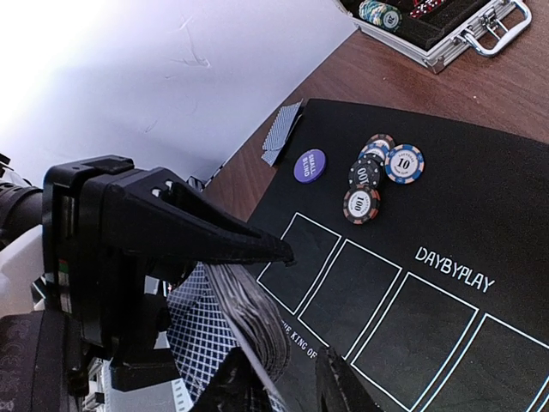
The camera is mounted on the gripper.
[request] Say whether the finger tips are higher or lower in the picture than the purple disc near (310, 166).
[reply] Lower
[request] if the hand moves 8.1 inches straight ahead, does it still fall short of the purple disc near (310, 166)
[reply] Yes
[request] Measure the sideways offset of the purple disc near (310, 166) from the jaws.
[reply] 1.4 inches to the right
